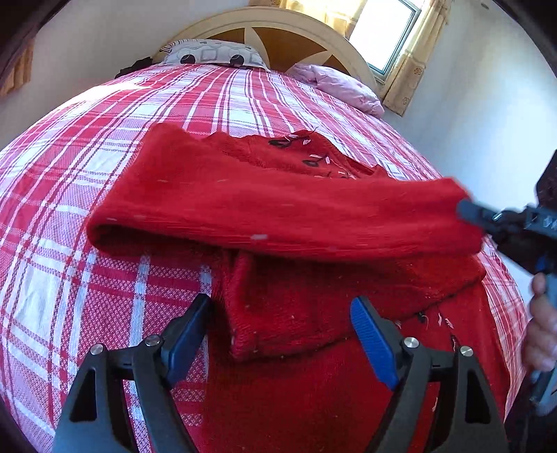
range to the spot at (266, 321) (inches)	3.8
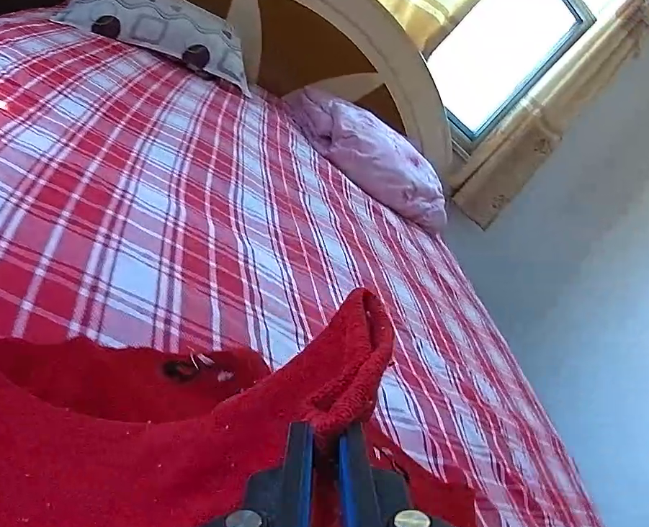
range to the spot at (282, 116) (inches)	52.6
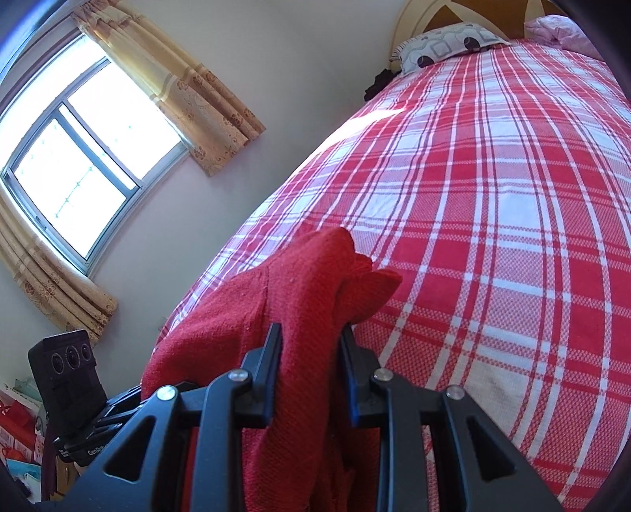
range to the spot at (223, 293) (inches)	7.7
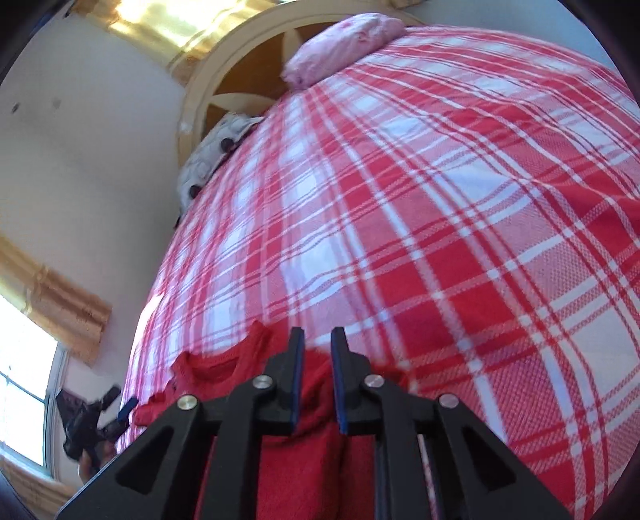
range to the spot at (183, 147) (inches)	52.2
